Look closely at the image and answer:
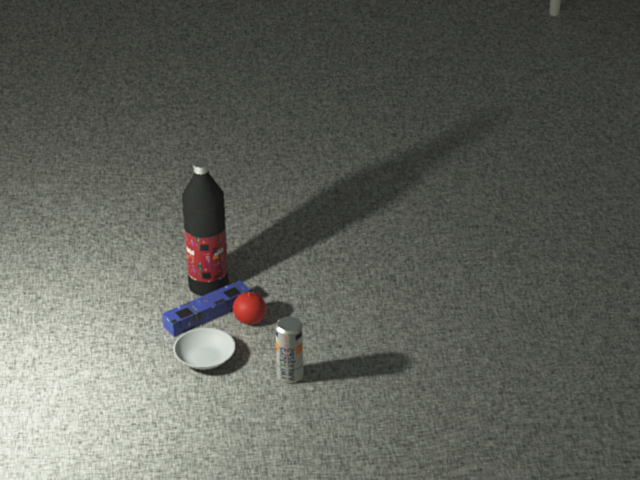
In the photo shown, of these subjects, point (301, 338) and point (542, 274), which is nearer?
point (301, 338)

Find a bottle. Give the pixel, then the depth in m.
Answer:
(205, 232), 3.207 m

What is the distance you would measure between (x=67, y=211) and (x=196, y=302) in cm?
51.5

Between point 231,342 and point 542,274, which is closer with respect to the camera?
point 231,342

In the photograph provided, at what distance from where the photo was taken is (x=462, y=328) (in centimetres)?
320.9

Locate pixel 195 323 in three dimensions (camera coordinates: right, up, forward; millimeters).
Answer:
(-260, -174, 3212)

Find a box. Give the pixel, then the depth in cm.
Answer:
(203, 309), 321.0 cm

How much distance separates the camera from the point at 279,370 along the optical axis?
3062 millimetres

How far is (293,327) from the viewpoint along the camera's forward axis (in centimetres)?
300.4

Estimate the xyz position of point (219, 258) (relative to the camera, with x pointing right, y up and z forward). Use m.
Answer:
(-0.213, -0.039, 3.260)

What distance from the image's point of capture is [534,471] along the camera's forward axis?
286.3 centimetres

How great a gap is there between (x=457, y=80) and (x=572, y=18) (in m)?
0.490

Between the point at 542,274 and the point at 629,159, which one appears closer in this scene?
the point at 542,274

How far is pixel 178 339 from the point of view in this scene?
3143 millimetres

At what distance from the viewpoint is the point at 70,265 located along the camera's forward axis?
11.163 ft

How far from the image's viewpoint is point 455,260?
340.3 cm

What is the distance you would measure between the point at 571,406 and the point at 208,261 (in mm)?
817

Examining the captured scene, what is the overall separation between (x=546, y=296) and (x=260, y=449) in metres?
0.759

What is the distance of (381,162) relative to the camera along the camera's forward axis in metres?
3.732
